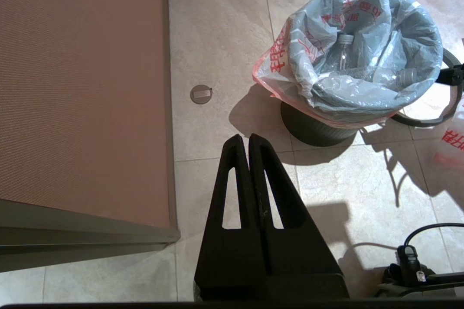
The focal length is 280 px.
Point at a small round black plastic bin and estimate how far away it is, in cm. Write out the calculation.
Position in the image: (314, 132)
Endpoints: (282, 118), (344, 140)
Apparent size = sqrt((344 - 282)**2 + (140 - 118)**2) = 66 px
Actual size ~ 16.0 cm
Distance = focal length * actual size / apparent size = 280 * 16.0 / 66 = 67.9 cm
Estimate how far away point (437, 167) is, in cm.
69.4
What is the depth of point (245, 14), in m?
0.878
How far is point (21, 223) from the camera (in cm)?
17.4
